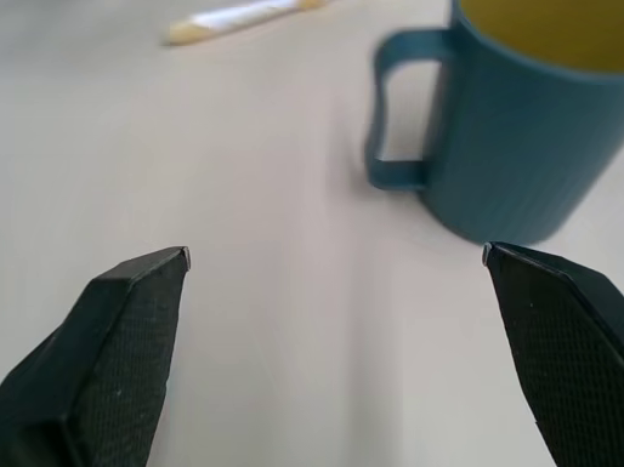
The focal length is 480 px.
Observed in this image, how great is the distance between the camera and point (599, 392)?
65 mm

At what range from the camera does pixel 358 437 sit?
6.50 inches

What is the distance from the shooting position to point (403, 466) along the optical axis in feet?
0.522

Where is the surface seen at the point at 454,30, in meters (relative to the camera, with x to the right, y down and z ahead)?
(0.048, -0.068, 0.157)

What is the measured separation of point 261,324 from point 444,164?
9.7 centimetres

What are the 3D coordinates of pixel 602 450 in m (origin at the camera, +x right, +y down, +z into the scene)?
(0.039, 0.029, 0.064)

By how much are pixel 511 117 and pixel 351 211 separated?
0.279 ft

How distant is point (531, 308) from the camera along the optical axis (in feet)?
0.273

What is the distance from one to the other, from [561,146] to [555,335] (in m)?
0.105

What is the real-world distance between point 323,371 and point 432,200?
0.089 m

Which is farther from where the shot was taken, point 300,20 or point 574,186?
point 300,20

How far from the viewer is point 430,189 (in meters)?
0.209

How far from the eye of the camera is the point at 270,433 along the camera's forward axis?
166 millimetres

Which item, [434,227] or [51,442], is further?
[434,227]

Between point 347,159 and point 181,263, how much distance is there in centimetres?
15.0

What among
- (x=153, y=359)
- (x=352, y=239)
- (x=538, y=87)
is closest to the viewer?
(x=153, y=359)

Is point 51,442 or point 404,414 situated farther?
point 404,414

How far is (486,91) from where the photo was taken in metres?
0.155

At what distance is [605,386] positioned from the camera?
2.51 inches

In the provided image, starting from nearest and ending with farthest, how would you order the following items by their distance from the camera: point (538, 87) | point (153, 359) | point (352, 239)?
point (153, 359), point (538, 87), point (352, 239)

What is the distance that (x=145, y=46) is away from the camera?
0.962 ft

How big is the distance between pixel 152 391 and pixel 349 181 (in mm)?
165

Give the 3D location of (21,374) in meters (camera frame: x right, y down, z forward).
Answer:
(-0.037, 0.018, 0.062)
